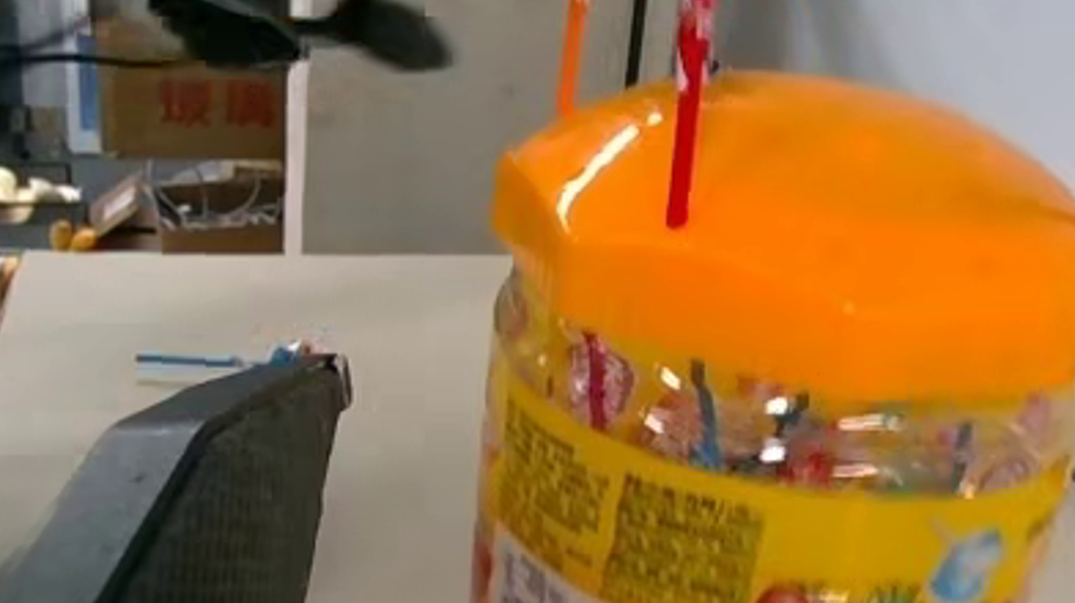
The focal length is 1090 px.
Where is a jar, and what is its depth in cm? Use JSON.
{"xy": [782, 426], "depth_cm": 19.9}
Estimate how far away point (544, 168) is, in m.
0.231
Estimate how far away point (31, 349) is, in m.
0.542
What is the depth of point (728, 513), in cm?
20.3
